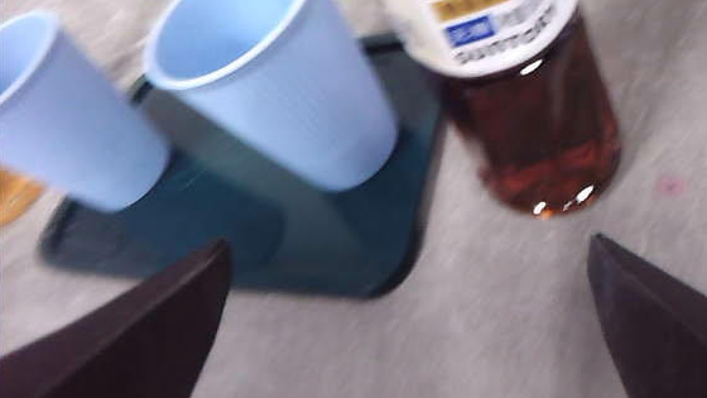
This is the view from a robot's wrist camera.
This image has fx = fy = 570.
**Alignment to the dark tea bottle @ (500, 6), two components please: lateral and vertical. (in millimetres) Reply in plain English.**
Just 24 mm right and 44 mm up.

**How far should I advance the hand so its fingertips are level with the dark tea bottle @ (500, 6)? (in millimetres) Reply in plain English.**
Roughly 53 mm ahead of the tips.

